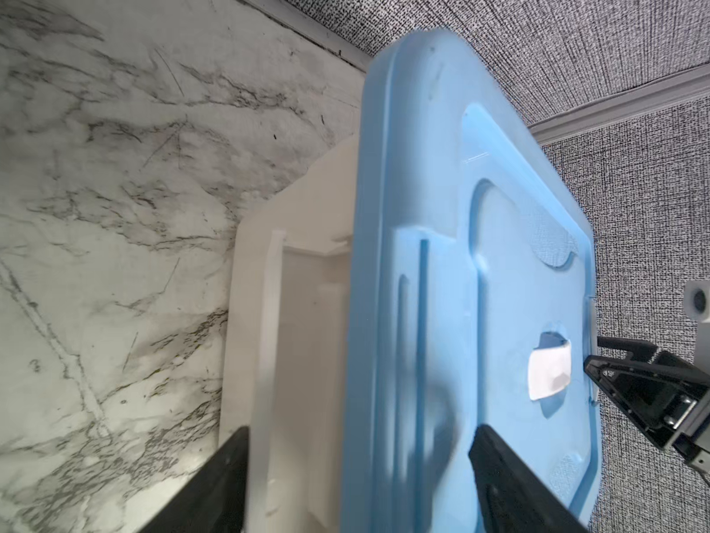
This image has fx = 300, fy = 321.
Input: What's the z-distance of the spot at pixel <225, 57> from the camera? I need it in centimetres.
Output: 23.0
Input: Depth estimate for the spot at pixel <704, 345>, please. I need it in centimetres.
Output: 26.8
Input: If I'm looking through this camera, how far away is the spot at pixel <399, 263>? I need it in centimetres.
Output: 7.9
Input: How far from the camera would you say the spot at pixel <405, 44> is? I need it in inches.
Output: 3.6
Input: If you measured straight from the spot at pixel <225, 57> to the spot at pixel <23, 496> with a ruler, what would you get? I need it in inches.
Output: 10.6
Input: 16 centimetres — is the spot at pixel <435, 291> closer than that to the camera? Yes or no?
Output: Yes.
